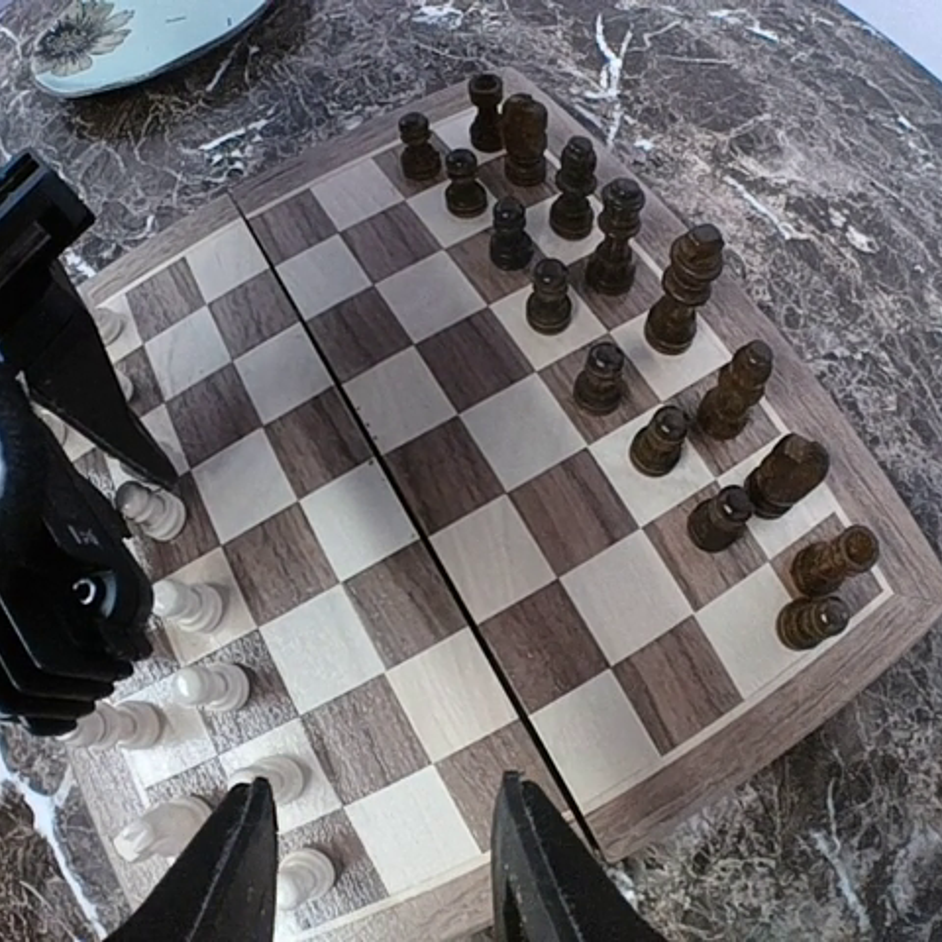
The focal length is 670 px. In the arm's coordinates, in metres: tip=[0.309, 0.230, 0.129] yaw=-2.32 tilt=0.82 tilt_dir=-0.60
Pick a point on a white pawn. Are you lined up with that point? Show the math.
White pawn: at (307, 872)
Going straight down, the gripper lands at: (437, 768)
Error right in the picture ≈ -0.037 m
Error up in the picture ≈ -0.031 m
Picture right, in the arm's axes = (cos(yaw), sin(yaw)) = (cos(-2.32), sin(-2.32)) = (-0.681, -0.732)
Picture up, in the arm's axes = (-sin(yaw), cos(yaw)) = (0.732, -0.681)
Move = error right · picture right + error up · picture up = -0.037 · (-0.681, -0.732) + (-0.031) · (0.732, -0.681) = (0.003, 0.048) m
New position = tip + move = (0.309, 0.230) + (0.003, 0.048) = (0.312, 0.278) m
Length of the move = √(0.003² + 0.048²) = 0.048 m
Lined up (within 0.02 m)? 0.048 ≥ 0.02, so no
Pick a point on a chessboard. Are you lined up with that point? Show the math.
Chessboard: at (468, 597)
Going straight down, the gripper lands at: (437, 768)
Error right in the picture ≈ 0.010 m
Error up in the picture ≈ 0.050 m
Picture right, in the arm's axes = (cos(yaw), sin(yaw)) = (cos(-2.32), sin(-2.32)) = (-0.681, -0.732)
Picture up, in the arm's axes = (-sin(yaw), cos(yaw)) = (0.732, -0.681)
Move = error right · picture right + error up · picture up = 0.010 · (-0.681, -0.732) + 0.050 · (0.732, -0.681) = (0.030, -0.041) m
New position = tip + move = (0.309, 0.230) + (0.030, -0.041) = (0.339, 0.189) m
Length of the move = √(0.030² + (-0.041)²) = 0.051 m
Lined up (within 0.02 m)? 0.051 ≥ 0.02, so no
